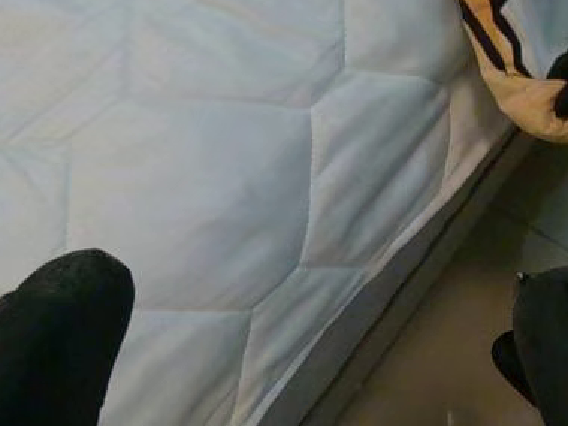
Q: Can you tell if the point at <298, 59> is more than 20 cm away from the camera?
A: yep
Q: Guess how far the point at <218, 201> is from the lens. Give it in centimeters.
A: approximately 30.8 cm
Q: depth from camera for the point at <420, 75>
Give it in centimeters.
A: approximately 35.1 cm
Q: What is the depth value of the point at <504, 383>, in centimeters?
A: approximately 80.9 cm
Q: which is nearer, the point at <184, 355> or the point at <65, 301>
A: the point at <65, 301>
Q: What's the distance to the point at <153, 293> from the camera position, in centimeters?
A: approximately 29.6 cm
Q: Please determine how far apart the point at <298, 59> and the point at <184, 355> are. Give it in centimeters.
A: approximately 16.4 cm
